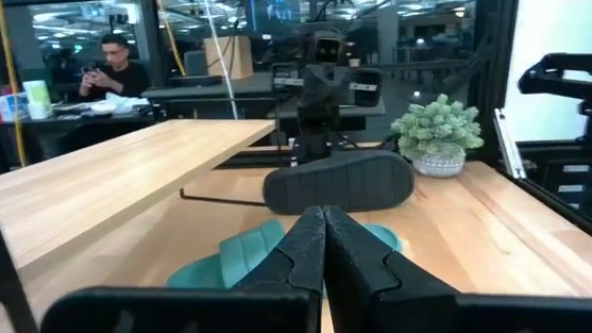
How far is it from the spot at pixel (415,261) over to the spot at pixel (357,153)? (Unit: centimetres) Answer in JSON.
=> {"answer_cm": 18}
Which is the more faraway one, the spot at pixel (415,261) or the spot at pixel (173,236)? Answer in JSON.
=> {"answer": "spot at pixel (173,236)"}
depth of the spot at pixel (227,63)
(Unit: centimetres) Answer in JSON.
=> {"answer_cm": 114}
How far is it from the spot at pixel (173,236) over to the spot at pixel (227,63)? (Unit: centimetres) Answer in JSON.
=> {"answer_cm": 77}
